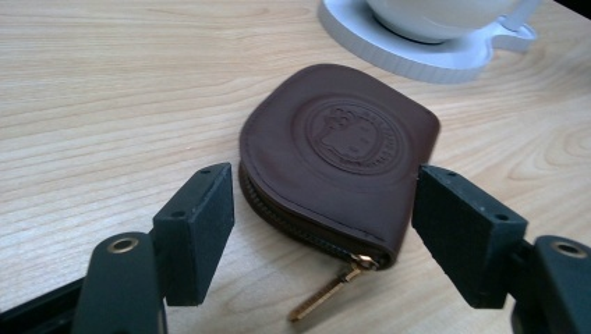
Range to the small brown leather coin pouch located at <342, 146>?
5.5 inches
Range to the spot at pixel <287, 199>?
4.7 inches
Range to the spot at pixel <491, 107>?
9.6 inches
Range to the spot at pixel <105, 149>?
5.6 inches
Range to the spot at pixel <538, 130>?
9.4 inches
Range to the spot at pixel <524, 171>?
7.9 inches
